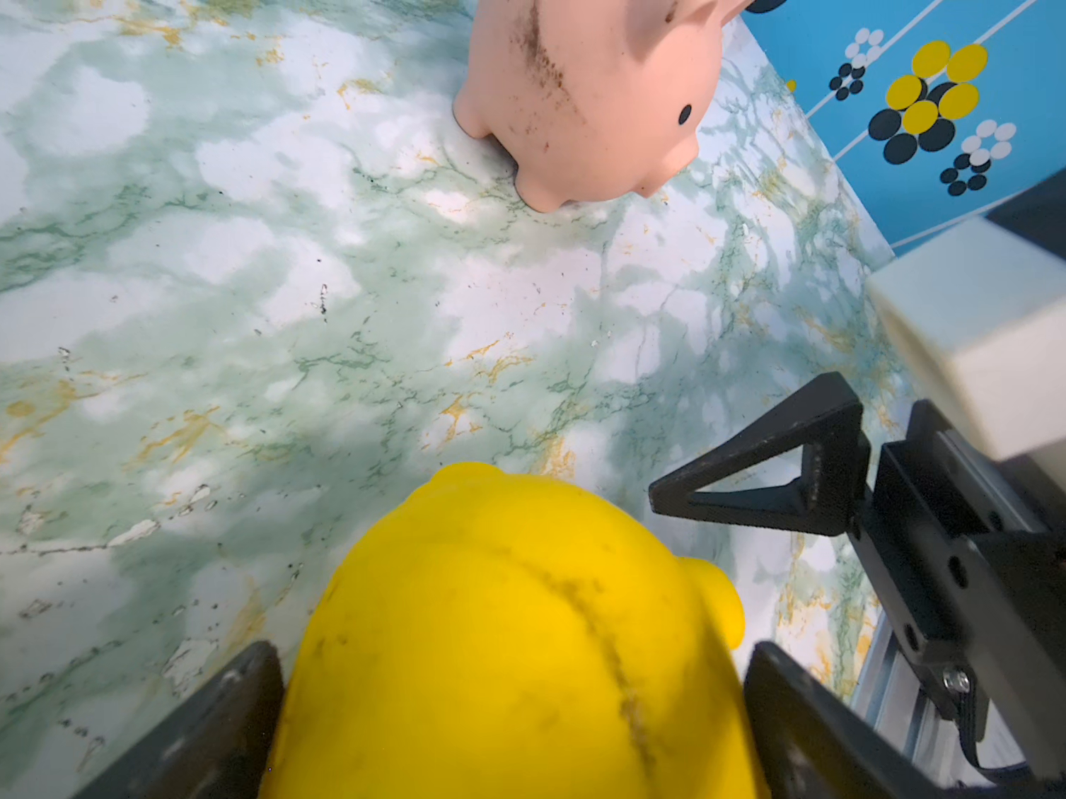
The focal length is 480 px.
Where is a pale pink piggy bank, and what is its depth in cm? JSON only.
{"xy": [591, 78], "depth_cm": 18.7}
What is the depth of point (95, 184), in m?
0.15
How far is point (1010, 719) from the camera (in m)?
0.12
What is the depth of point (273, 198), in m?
0.18
